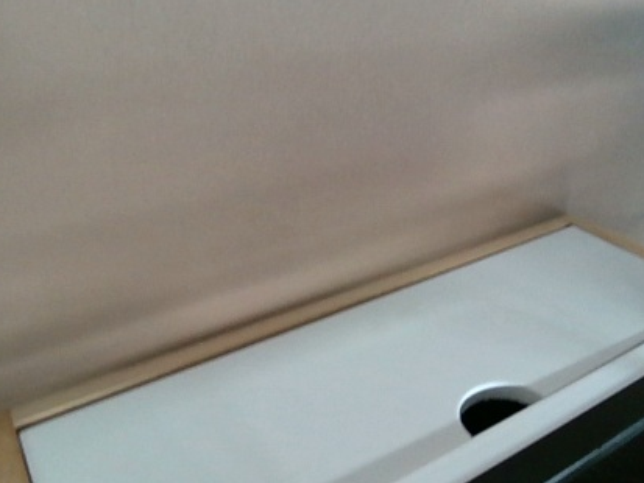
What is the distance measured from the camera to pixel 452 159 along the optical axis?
316 millimetres

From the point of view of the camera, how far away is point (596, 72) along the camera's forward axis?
1.158 feet

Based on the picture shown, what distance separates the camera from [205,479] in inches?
8.27

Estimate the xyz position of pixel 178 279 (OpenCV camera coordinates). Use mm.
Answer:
(-60, 16, 257)

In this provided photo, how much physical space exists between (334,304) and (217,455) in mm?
107

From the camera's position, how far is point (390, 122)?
0.285m

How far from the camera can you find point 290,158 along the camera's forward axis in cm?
26.3

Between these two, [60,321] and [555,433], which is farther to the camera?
[60,321]

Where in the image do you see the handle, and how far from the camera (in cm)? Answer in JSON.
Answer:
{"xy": [587, 444], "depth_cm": 17.9}

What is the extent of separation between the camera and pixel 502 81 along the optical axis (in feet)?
1.029

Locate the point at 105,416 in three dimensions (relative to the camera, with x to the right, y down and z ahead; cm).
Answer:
(-8.7, 7.0, 24.1)

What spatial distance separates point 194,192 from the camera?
0.245 m

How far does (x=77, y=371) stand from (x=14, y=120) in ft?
0.337

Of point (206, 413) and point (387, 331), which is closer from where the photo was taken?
point (206, 413)

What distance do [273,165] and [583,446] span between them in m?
0.161

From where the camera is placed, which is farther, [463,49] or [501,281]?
[501,281]

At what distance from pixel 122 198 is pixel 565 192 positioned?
277 millimetres

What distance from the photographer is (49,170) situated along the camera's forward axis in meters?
0.213
